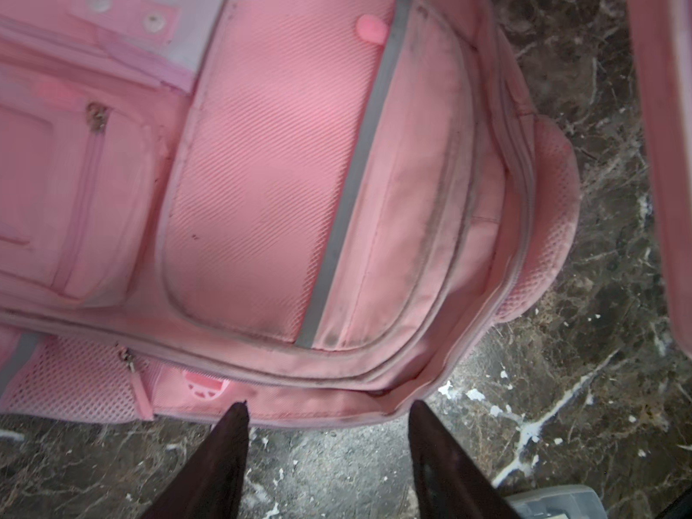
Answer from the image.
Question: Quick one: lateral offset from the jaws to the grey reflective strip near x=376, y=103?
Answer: 3.1cm to the right

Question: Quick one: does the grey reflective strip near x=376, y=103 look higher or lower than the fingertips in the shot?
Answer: higher

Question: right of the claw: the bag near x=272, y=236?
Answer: no

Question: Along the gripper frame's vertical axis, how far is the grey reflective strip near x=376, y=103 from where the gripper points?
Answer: 8.3cm up

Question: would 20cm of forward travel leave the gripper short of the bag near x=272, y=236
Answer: no

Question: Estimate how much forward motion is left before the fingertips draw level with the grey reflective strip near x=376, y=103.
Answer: approx. 12.3cm

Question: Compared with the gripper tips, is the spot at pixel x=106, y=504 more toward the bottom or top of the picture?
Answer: bottom

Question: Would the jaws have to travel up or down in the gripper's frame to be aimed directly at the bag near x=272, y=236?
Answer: up

